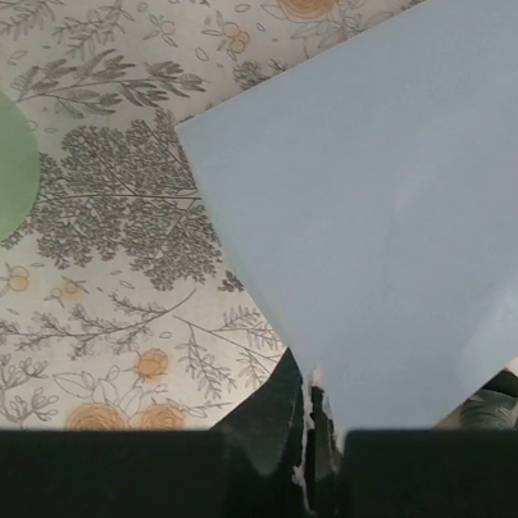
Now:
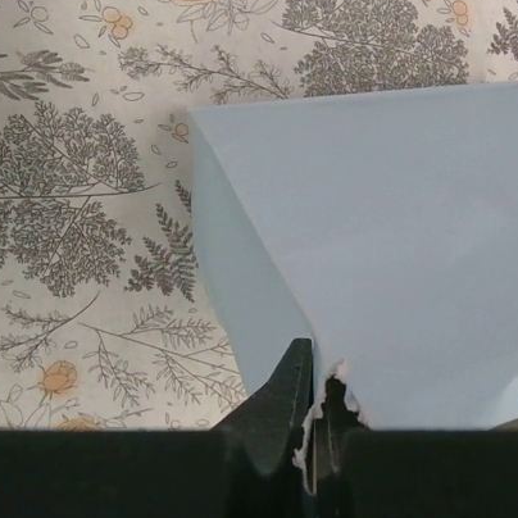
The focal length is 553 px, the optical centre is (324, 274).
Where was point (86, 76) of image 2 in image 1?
[203, 87]
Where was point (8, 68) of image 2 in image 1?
[135, 77]
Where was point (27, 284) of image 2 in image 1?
[133, 275]
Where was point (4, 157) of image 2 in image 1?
[124, 157]
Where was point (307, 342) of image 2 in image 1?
moved
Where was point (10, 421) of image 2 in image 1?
[106, 397]
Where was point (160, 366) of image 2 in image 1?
[244, 364]
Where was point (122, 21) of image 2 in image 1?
[240, 36]
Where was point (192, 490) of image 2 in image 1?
on the gripper
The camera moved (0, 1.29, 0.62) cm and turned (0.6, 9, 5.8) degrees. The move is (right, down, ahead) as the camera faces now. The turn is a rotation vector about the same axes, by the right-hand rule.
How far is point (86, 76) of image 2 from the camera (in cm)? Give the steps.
In image 1: (203, 87)
Lens distortion: small
Corrected for the turn = (203, 87) rotated by (-0.6, -9, -5.8) degrees = (89, 102)
Disparity in y = 102 - 76 = 26 px
Pixels from centre = 102 - 274 = -172 px
Depth = (focal length * move down - pixels from centre * move ahead) / disparity = (553 * 1.29 - (-172) * 0.62) / 26 = (713.37 - (-106.64)) / 26 = 820.01 / 26 = 31.5 cm
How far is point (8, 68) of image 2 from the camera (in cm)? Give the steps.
In image 1: (135, 77)
Lens distortion: small
Corrected for the turn = (135, 77) rotated by (-0.6, -9, -5.8) degrees = (12, 95)
Disparity in y = 95 - 68 = 27 px
Pixels from centre = 95 - 274 = -179 px
Depth = (focal length * move down - pixels from centre * move ahead) / disparity = (553 * 1.29 - (-179) * 0.62) / 27 = (713.37 - (-110.98)) / 27 = 824.35 / 27 = 30.5 cm
